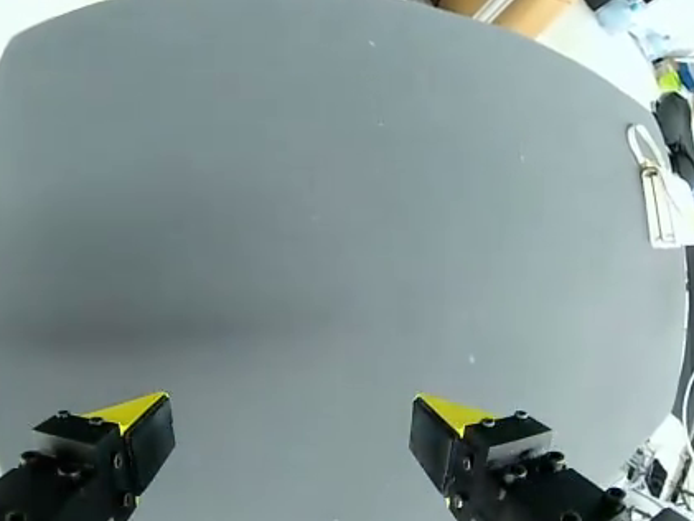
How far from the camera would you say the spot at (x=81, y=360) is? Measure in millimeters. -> 210
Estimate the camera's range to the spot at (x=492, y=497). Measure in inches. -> 2.4
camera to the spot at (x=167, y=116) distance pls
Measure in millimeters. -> 245
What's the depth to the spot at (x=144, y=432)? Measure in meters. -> 0.078
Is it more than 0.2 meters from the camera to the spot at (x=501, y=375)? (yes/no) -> yes
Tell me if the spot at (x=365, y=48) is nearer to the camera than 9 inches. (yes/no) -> no
